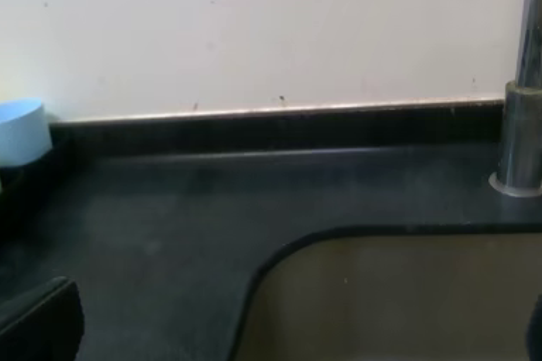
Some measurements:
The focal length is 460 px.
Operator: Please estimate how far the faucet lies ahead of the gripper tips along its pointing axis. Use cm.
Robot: 26.4 cm.
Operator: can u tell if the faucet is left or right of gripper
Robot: Right.
